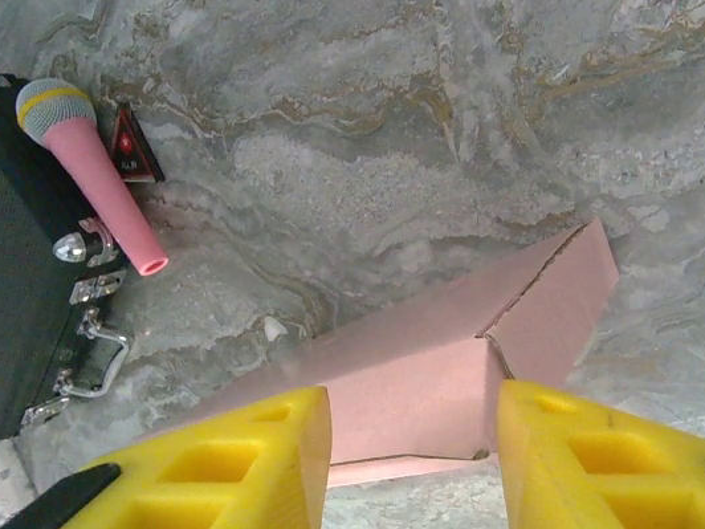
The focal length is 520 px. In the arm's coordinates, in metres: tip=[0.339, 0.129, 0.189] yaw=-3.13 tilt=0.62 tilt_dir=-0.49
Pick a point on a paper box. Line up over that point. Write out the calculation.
Paper box: pixel (414, 371)
Going straight down, the gripper lands at: (588, 255)
Gap right in the image: about -0.027 m
Gap up in the image: about -0.017 m
Image right, in the arm's axes = (cos(yaw), sin(yaw)) = (cos(-3.13), sin(-3.13)) = (-1.000, -0.012)
Image up, in the arm's axes = (-sin(yaw), cos(yaw)) = (0.012, -1.000)
Move = gap right * image right + gap up * image up = -0.027 * (-1.000, -0.012) + (-0.017) * (0.012, -1.000) = (0.027, 0.017) m
Target = tip + move = (0.339, 0.129) + (0.027, 0.017) = (0.366, 0.146) m
Distance to move = sqrt(0.027^2 + 0.017^2) = 0.032 m
Lined up before moving (within 0.02 m)? 0.032 >= 0.02, so no
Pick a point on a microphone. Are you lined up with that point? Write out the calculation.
Microphone: pixel (54, 112)
Going straight down, the gripper lands at: (588, 255)
Gap right in the image: about -0.389 m
Gap up in the image: about 0.071 m
Image right, in the arm's axes = (cos(yaw), sin(yaw)) = (cos(-3.13), sin(-3.13)) = (-1.000, -0.012)
Image up, in the arm's axes = (-sin(yaw), cos(yaw)) = (0.012, -1.000)
Move = gap right * image right + gap up * image up = -0.389 * (-1.000, -0.012) + 0.071 * (0.012, -1.000) = (0.390, -0.066) m
Target = tip + move = (0.339, 0.129) + (0.390, -0.066) = (0.729, 0.063) m
Distance to move = sqrt(0.390^2 + (-0.066)^2) = 0.396 m
Lined up (within 0.02 m)? 0.396 >= 0.02, so no
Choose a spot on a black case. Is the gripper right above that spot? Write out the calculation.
Black case: pixel (45, 304)
Going straight down, the gripper lands at: (588, 255)
Gap right in the image: about -0.397 m
Gap up in the image: about -0.076 m
Image right, in the arm's axes = (cos(yaw), sin(yaw)) = (cos(-3.13), sin(-3.13)) = (-1.000, -0.012)
Image up, in the arm's axes = (-sin(yaw), cos(yaw)) = (0.012, -1.000)
Move = gap right * image right + gap up * image up = -0.397 * (-1.000, -0.012) + (-0.076) * (0.012, -1.000) = (0.396, 0.081) m
Target = tip + move = (0.339, 0.129) + (0.396, 0.081) = (0.735, 0.210) m
Distance to move = sqrt(0.396^2 + 0.081^2) = 0.404 m
Lined up (within 0.02 m)? 0.404 >= 0.02, so no
